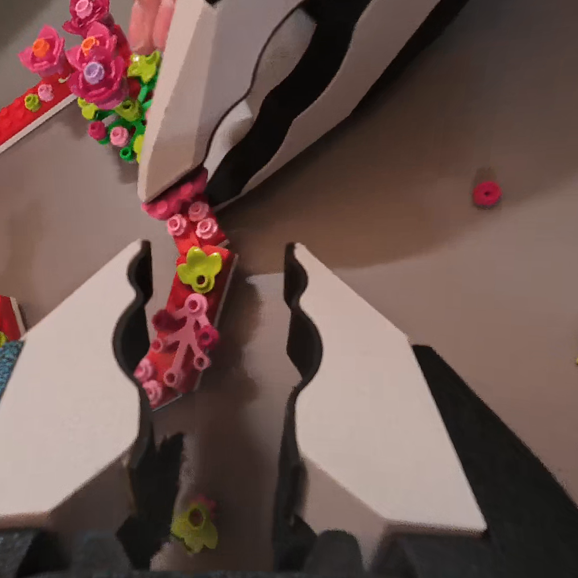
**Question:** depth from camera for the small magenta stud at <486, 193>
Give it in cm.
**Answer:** 15.5 cm

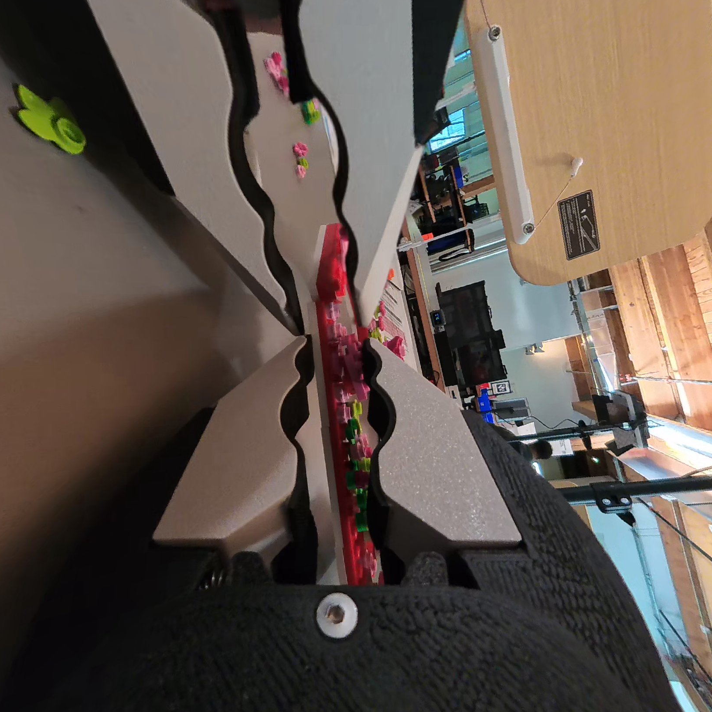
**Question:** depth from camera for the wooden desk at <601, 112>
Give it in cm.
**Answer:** 40.9 cm

